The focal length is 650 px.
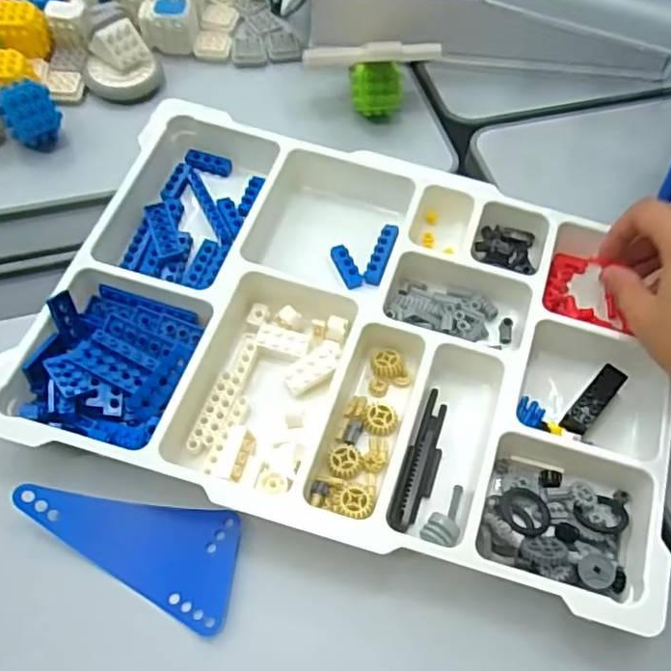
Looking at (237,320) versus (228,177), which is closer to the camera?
(237,320)

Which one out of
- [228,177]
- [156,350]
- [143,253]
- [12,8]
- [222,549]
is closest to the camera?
[222,549]

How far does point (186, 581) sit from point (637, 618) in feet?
0.773

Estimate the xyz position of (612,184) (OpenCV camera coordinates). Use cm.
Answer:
(23.3, -12.1, 56.5)

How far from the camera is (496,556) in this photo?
0.331 m

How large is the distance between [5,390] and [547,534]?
0.311 meters

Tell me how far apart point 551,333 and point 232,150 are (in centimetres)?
26.2

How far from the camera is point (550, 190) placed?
21.92 inches

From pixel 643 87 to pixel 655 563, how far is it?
39.5 cm

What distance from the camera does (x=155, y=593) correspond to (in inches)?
13.20

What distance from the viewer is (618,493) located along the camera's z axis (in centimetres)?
36.4

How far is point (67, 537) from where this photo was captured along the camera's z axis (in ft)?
1.142

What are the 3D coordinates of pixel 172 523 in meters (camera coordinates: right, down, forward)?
(-0.089, 0.104, 0.351)

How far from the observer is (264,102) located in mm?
548

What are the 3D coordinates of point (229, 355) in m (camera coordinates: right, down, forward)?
(-0.065, 0.015, 0.416)

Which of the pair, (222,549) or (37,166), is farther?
(37,166)

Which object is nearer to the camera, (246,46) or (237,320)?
(237,320)

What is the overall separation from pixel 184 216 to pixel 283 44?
0.656ft

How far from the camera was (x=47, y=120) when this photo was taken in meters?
0.506

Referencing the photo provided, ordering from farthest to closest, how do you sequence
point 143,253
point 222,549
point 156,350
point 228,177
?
point 228,177, point 143,253, point 156,350, point 222,549

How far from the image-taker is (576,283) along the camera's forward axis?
45.3 cm

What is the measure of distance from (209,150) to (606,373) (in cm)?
31.7

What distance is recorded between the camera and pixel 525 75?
57.9cm
